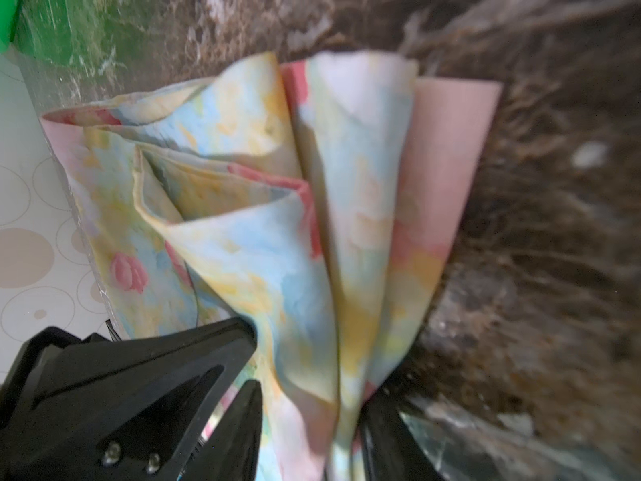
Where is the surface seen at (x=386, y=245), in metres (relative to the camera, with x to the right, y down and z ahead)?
(0.016, 0.001, 0.065)

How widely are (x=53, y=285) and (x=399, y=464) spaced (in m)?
0.728

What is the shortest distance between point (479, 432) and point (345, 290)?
5.1cm

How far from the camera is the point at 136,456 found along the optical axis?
108mm

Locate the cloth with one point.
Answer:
[260, 233]

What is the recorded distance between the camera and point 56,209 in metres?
0.520

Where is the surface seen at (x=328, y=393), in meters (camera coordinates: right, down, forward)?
(0.002, 0.044, 0.083)

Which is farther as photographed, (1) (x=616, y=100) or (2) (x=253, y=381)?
(2) (x=253, y=381)

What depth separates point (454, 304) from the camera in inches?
2.70

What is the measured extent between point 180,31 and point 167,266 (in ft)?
0.366

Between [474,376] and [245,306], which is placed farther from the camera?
[245,306]

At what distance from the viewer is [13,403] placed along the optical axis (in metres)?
0.110

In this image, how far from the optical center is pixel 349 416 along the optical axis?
0.083 m

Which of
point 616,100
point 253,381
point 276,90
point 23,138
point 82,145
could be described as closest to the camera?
point 616,100

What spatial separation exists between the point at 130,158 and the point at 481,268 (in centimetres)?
15.2

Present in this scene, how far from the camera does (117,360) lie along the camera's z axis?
10.9 cm

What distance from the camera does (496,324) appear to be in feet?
0.209

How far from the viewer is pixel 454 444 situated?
0.080 metres
